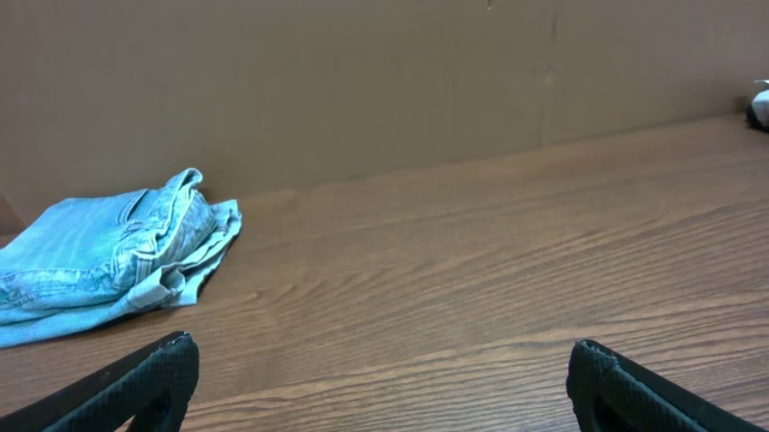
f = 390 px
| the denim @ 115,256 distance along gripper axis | 0.280 metres |
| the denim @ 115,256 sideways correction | left by 0.288 metres |
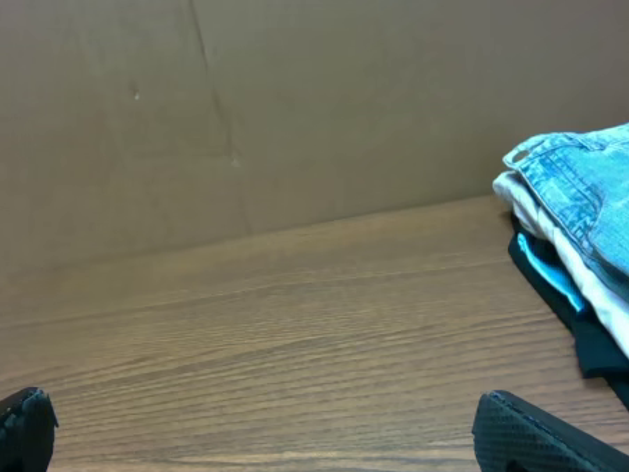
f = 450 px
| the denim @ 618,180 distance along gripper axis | 0.275 metres |
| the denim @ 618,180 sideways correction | right by 0.279 metres |
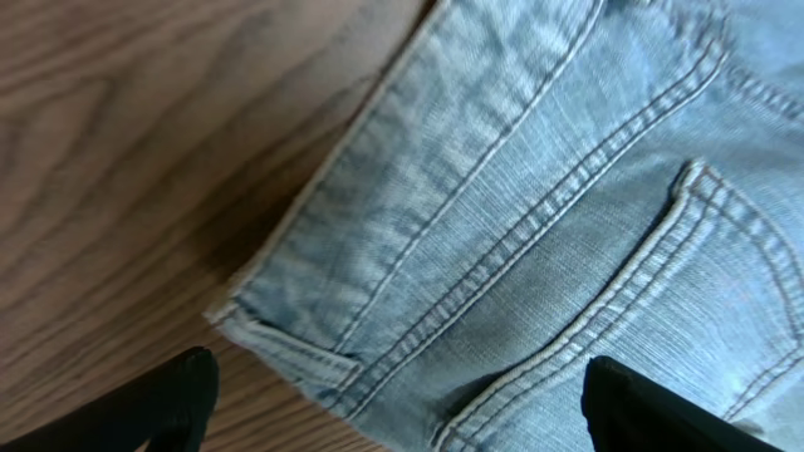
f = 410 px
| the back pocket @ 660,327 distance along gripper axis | 0.062 metres |
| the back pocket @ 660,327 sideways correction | right by 0.107 metres |
